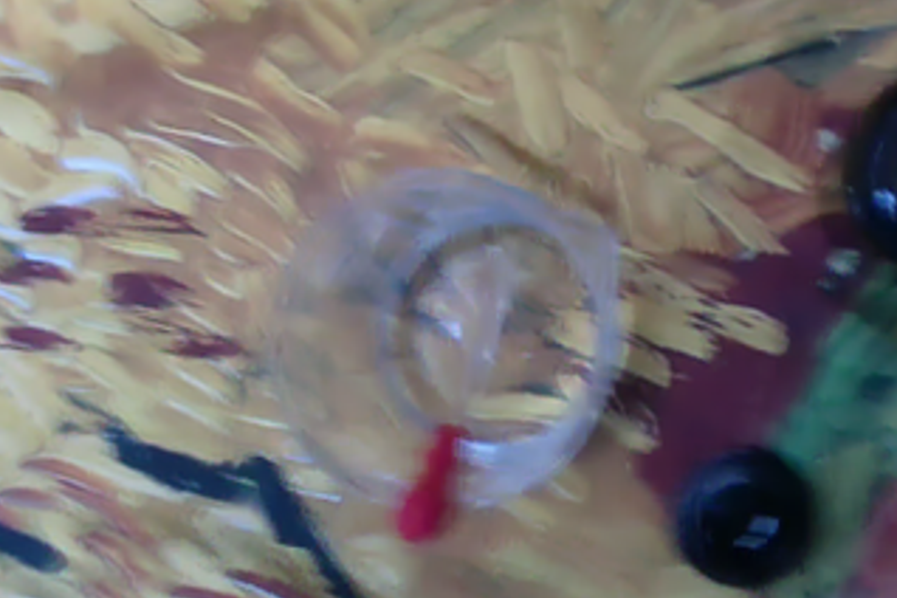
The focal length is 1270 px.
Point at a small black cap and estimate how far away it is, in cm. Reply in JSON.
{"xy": [746, 503], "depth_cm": 38.9}
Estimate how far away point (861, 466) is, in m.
0.404
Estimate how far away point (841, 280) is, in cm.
40.4
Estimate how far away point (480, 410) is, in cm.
41.4
